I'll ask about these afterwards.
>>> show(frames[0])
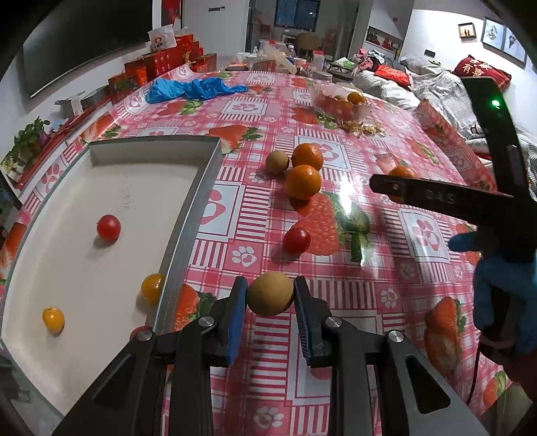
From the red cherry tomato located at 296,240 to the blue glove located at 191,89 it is 42.3 centimetres.
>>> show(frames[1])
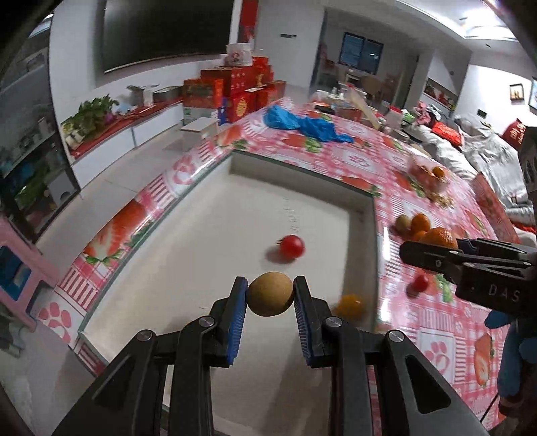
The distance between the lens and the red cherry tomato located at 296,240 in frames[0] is 15.7 centimetres.
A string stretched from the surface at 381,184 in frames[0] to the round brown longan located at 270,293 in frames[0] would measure 14.2 centimetres.
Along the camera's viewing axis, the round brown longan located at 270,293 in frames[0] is 10.4 centimetres out.
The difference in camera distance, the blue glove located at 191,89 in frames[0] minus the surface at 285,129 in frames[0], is 6.7 centimetres.
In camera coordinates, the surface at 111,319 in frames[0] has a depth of 11.3 centimetres.
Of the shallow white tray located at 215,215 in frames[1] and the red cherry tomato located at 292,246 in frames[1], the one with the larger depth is the shallow white tray.
